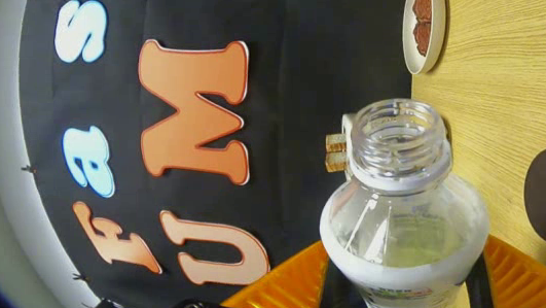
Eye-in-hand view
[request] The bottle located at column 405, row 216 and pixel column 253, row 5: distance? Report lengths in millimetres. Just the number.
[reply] 767
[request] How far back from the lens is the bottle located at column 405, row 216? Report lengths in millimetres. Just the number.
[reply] 99
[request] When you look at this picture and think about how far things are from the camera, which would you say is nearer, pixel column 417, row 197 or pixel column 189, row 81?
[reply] pixel column 417, row 197
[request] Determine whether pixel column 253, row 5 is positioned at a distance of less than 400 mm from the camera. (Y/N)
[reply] N.
